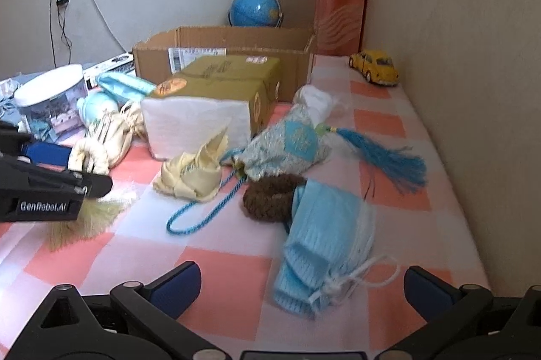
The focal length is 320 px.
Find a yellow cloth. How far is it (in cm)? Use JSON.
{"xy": [196, 170], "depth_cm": 21.0}
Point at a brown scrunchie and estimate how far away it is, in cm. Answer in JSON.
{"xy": [272, 198], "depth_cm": 20.3}
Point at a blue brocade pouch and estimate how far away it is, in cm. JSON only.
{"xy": [293, 145], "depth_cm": 24.0}
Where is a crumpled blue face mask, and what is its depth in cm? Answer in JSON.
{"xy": [327, 242], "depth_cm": 14.7}
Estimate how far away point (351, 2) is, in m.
0.816
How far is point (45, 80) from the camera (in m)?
0.271
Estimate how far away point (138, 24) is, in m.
1.207
